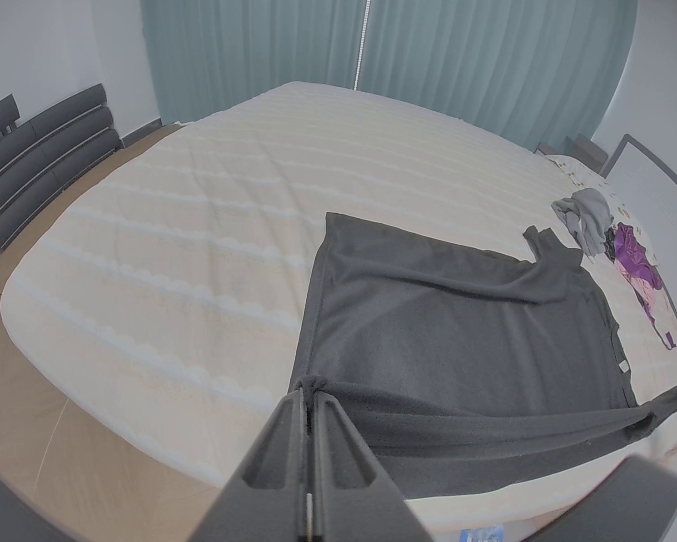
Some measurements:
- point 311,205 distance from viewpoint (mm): 336
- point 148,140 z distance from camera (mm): 1450
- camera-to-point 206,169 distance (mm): 367
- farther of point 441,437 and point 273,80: point 273,80
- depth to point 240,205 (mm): 312
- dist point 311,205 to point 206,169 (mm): 219
